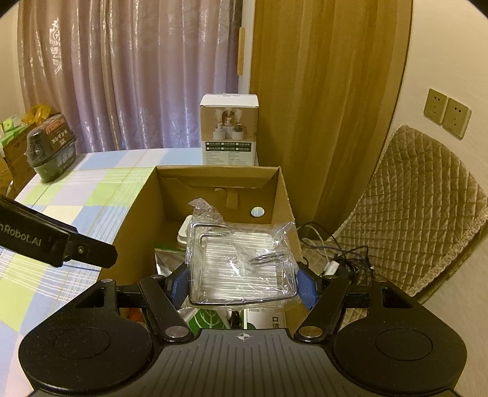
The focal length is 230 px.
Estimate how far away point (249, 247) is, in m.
0.142
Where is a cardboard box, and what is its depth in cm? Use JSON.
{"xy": [227, 116], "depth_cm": 48.4}
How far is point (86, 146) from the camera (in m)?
1.443
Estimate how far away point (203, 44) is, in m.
1.114
